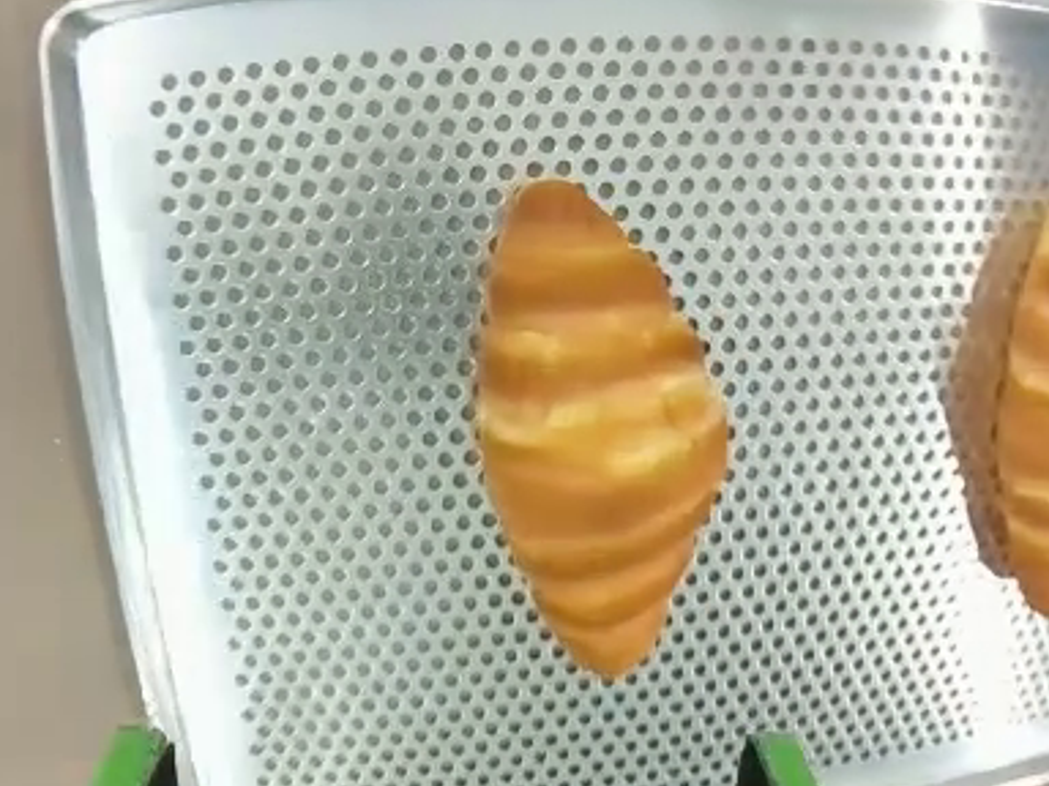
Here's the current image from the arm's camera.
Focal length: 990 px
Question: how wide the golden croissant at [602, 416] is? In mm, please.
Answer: The golden croissant at [602, 416]: about 63mm.

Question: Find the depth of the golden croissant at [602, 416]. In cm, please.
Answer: Looks like 24.8cm.

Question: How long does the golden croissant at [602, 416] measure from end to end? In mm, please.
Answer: About 129mm.

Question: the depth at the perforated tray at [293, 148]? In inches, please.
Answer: 10.5in from the camera.

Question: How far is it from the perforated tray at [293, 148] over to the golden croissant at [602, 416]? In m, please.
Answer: Looks like 0.114m.

